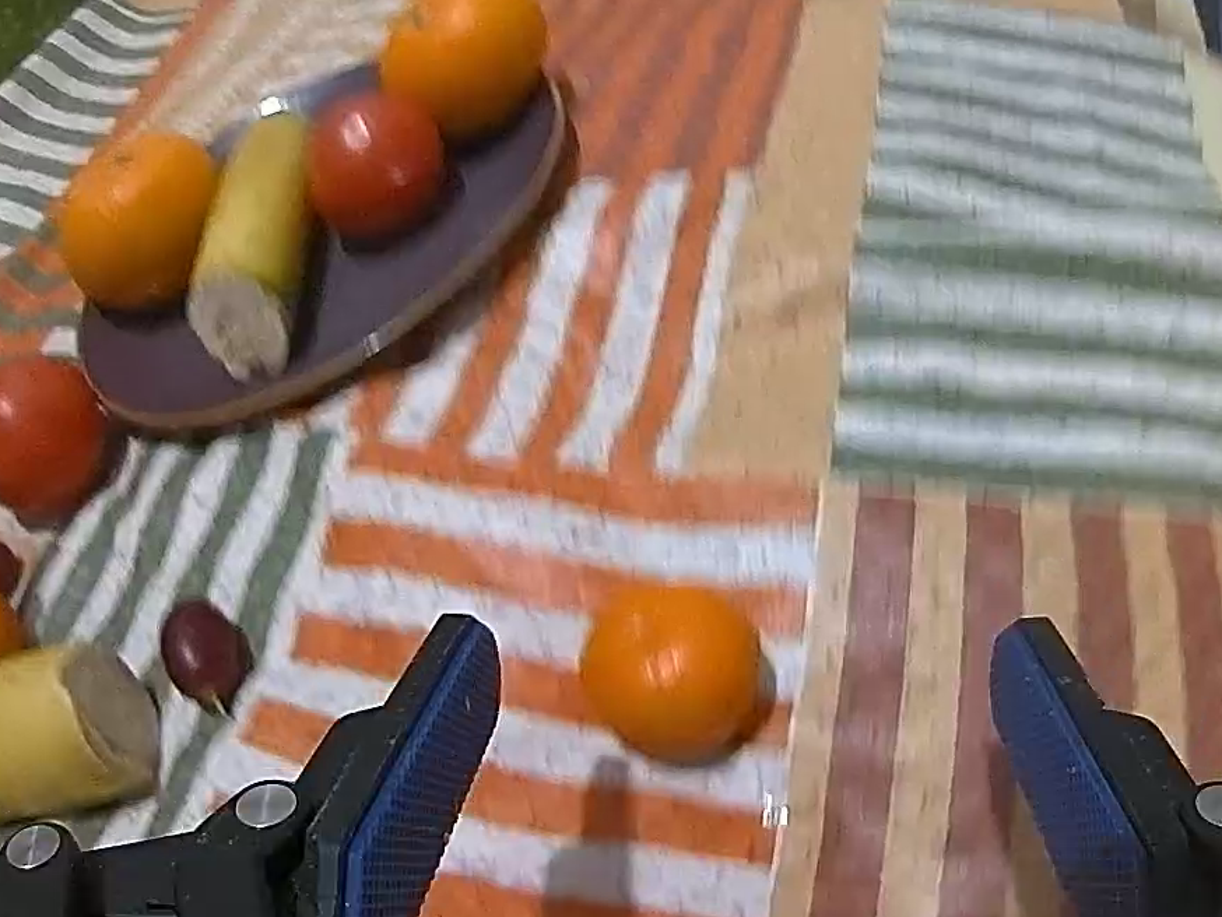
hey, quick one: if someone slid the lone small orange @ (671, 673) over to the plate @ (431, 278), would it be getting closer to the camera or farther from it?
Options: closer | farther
farther
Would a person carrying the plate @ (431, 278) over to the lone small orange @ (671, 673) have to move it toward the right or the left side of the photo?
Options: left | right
right
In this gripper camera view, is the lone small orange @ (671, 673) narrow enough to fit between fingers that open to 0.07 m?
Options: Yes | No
Yes
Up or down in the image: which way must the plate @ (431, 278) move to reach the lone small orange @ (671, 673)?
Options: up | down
down
